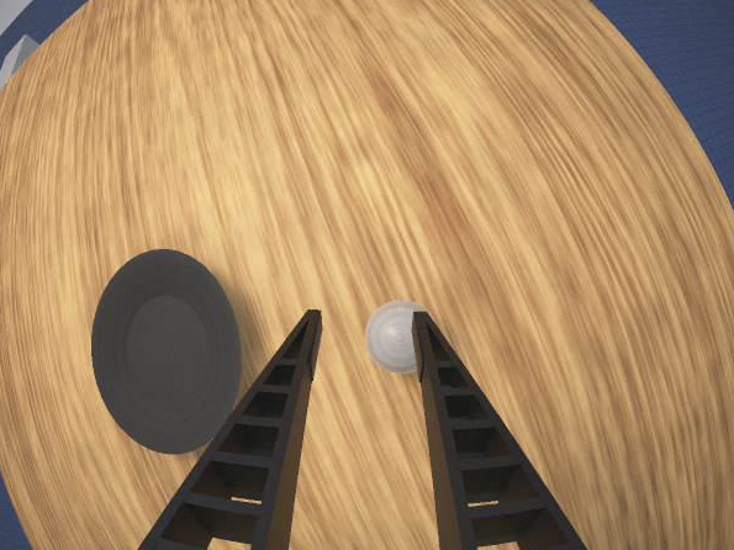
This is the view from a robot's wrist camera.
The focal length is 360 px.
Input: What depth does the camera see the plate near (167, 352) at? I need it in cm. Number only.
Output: 24.6
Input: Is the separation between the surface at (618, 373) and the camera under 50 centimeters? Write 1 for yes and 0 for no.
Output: 1
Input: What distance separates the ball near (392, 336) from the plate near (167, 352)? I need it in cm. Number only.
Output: 18.0
